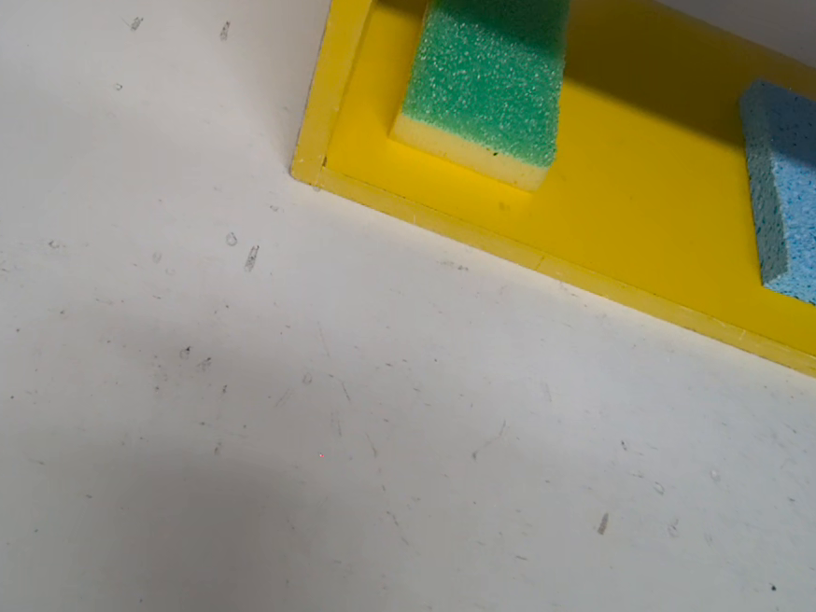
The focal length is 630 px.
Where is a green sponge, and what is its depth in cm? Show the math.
Location: (488, 73)
Opposite edges: (417, 45), (562, 85)
Size in pixels = sqrt((562 - 417)^2 + (85 - 45)^2) = 150 px
Actual size: about 6.7 cm
Depth = focal length * actual size / size in pixels = 630 * 6.7 / 150 = 28.1 cm
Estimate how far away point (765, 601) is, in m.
0.227
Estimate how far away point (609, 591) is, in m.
0.216
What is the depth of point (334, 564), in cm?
20.0
